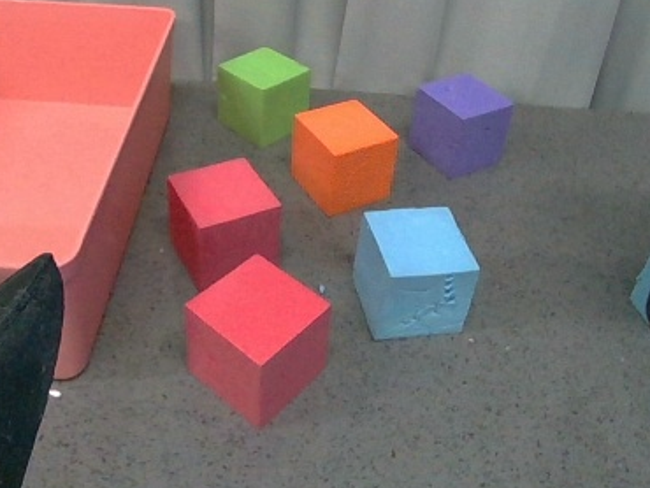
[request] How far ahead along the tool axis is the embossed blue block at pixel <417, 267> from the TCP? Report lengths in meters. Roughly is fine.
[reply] 0.25
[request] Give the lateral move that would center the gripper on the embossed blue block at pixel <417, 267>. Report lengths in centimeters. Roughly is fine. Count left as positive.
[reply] -7
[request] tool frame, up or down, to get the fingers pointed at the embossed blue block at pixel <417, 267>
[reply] down
